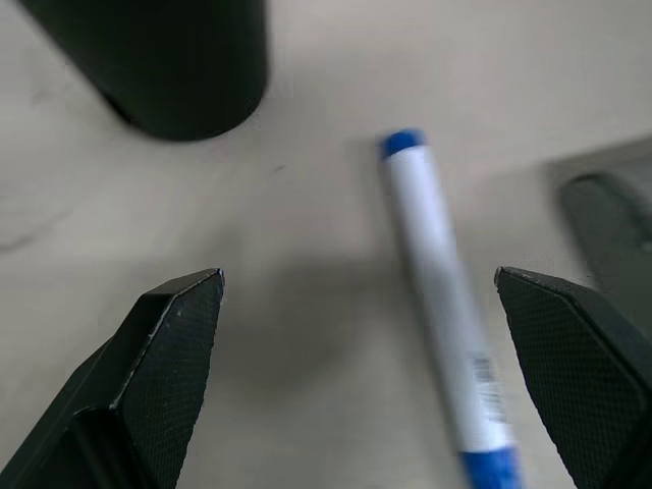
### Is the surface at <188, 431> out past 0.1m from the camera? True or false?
false

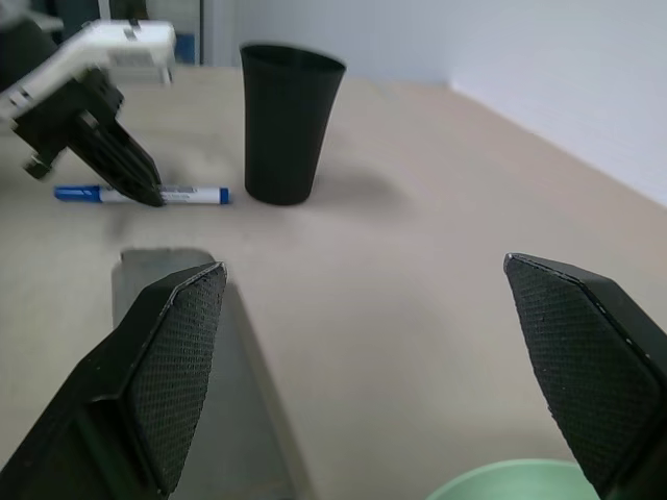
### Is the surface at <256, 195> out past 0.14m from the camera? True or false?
true

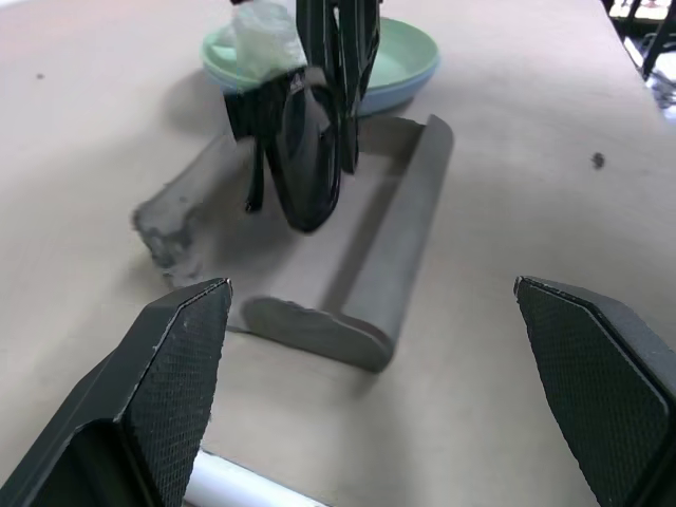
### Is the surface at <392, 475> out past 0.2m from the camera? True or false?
false

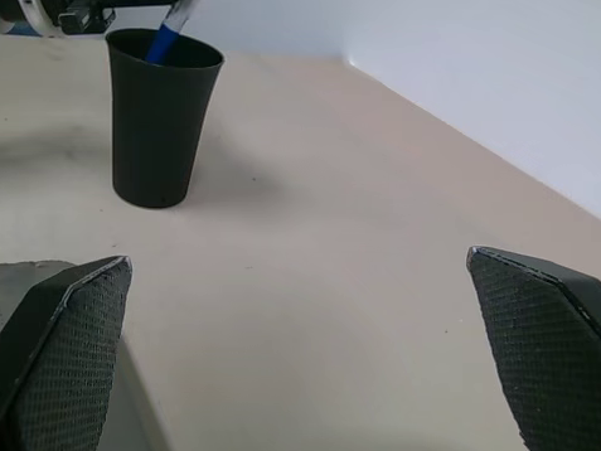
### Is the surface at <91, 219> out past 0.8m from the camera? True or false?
false

